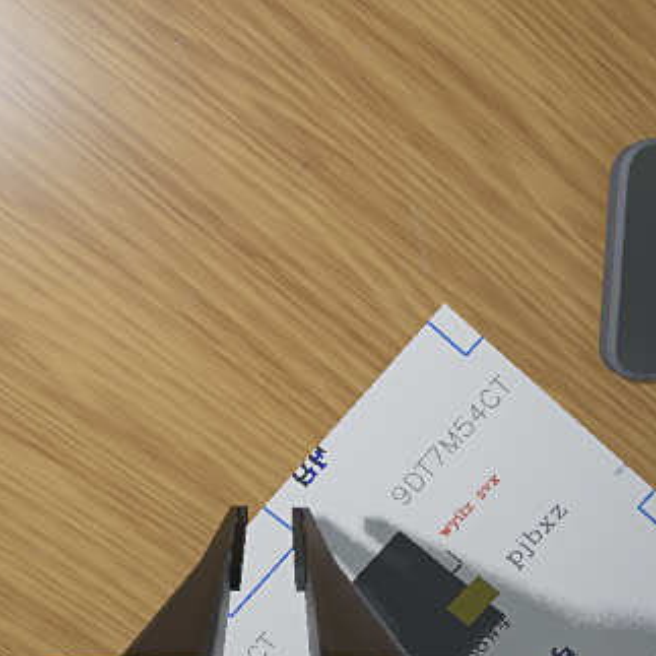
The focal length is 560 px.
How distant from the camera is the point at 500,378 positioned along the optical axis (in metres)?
0.195

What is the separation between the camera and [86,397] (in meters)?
0.180

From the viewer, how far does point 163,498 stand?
187 millimetres

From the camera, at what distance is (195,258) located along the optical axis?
17.8cm

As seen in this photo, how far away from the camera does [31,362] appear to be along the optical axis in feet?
0.578

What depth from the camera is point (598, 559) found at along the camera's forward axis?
20.8cm

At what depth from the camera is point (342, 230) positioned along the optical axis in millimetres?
182

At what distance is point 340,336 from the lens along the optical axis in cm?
18.7

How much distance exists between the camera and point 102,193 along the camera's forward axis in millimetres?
172

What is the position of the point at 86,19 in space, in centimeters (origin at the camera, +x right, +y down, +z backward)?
(-7.2, -9.1, -16.5)
